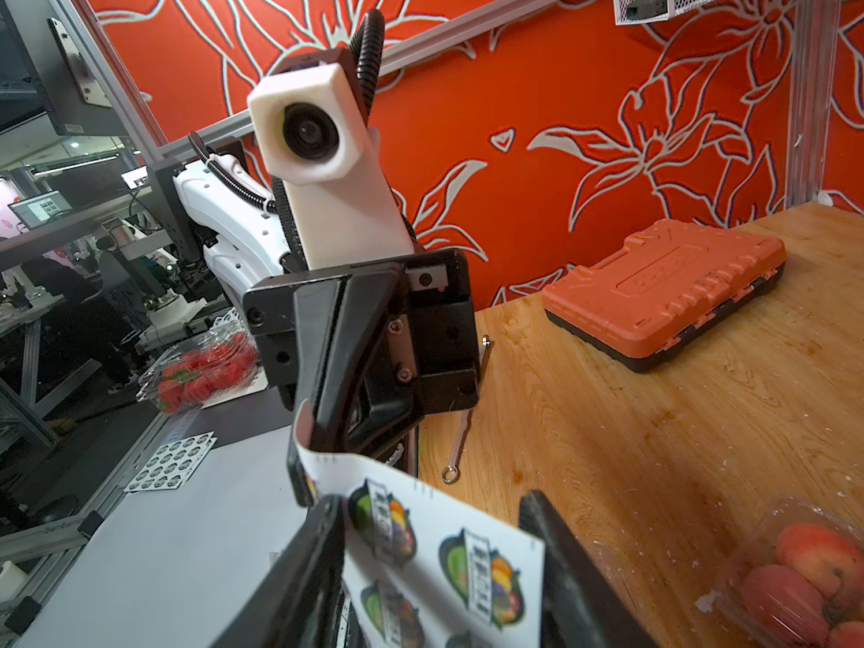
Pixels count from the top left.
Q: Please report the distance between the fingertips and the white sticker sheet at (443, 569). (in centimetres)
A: 1.7 cm
